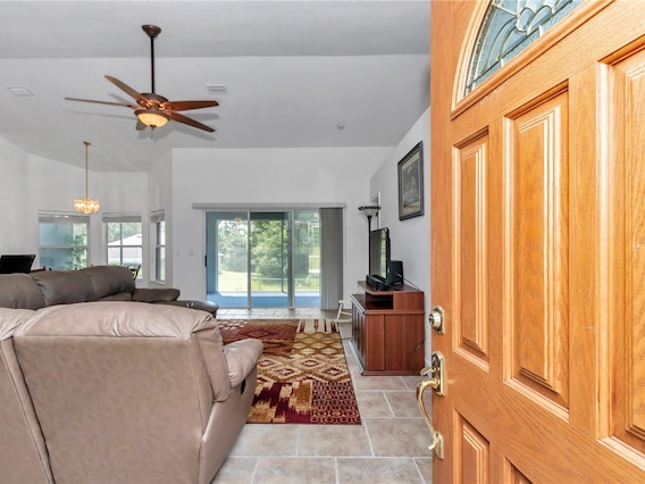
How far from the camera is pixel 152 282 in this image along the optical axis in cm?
716

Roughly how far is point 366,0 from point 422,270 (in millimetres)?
2482

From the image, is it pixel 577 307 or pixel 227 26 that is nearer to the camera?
pixel 577 307

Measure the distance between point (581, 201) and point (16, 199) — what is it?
8.37 meters

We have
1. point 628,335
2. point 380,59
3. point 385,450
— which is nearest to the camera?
point 628,335

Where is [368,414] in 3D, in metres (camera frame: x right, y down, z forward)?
(0.33, 1.25, 2.45)

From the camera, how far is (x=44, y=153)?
6524mm

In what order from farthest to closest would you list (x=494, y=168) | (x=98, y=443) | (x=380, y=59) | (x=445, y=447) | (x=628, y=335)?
(x=380, y=59) > (x=98, y=443) > (x=445, y=447) > (x=494, y=168) > (x=628, y=335)

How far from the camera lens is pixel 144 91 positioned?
4.43 m

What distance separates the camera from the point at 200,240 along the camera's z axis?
247 inches

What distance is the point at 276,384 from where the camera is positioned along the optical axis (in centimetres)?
294

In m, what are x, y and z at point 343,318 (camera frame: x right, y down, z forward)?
(0.35, 1.29, 5.68)

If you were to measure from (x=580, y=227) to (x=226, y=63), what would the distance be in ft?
14.3

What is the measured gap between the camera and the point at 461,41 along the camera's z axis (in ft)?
2.79

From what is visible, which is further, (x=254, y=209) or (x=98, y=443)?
(x=254, y=209)

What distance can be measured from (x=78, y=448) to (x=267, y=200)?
511 cm

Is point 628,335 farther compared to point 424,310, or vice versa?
point 424,310

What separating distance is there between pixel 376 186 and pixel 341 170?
2.90ft

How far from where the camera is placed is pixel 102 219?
7.60m

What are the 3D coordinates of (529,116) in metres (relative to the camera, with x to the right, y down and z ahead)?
(0.38, -0.23, 0.63)

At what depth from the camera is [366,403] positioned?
8.57ft

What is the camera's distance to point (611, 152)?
474 mm

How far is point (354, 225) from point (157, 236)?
424 centimetres
